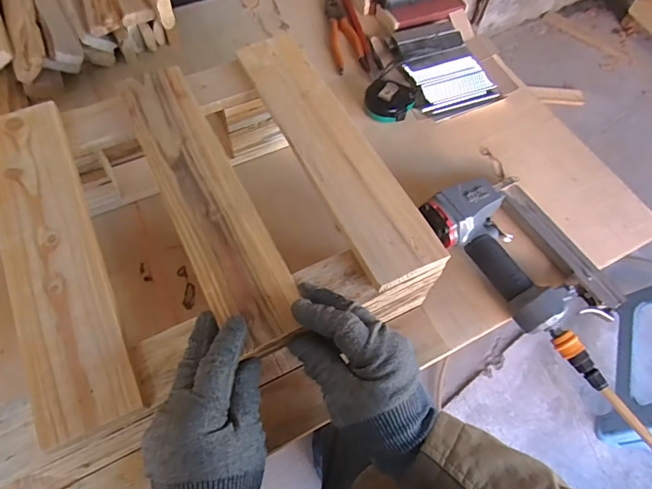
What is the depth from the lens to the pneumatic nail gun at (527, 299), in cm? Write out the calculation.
Edge pixels: (456, 185), (607, 384)
Actual size across the view ≈ 30.0 cm
Size in the image = √((607 − 456)² + (384 − 185)²) = 250 px
Focal length ≈ 440 px
Distance = focal length × actual size ÷ size in the image = 440 × 30.0 ÷ 250 = 52.8 cm
